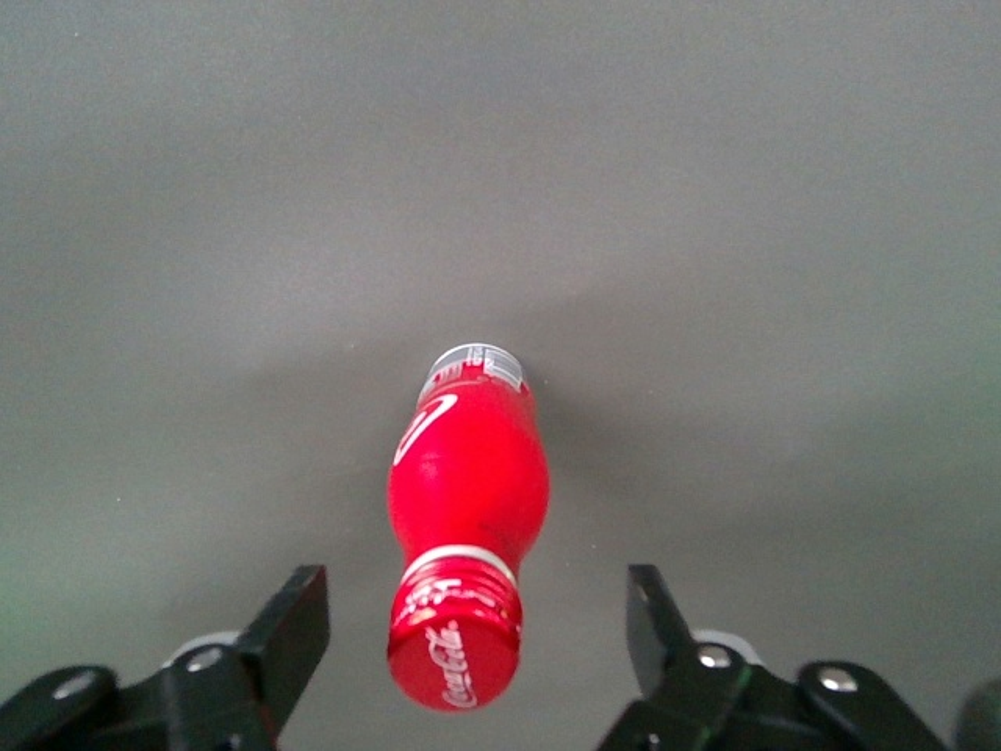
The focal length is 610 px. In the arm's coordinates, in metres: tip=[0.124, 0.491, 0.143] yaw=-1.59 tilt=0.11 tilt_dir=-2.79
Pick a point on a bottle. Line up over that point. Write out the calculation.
Bottle: pixel (466, 476)
Going straight down, the gripper lands at: (469, 583)
Offset right in the picture ≈ 0.000 m
Offset up in the picture ≈ 0.021 m
Picture right, in the arm's axes = (cos(yaw), sin(yaw)) = (cos(-1.59), sin(-1.59)) = (-0.019, -1.000)
Picture up, in the arm's axes = (-sin(yaw), cos(yaw)) = (1.000, -0.019)
Move = offset right × picture right + offset up × picture up = 0.000 × (-0.019, -1.000) + 0.021 × (1.000, -0.019) = (0.021, 0.000) m
Goal = tip + move = (0.124, 0.491) + (0.021, 0.000) = (0.145, 0.491) m
Length of the move = √(0.021² + 0.000²) = 0.021 m
Lined up before moving (within 0.02 m)? 0.021 ≥ 0.02, so no
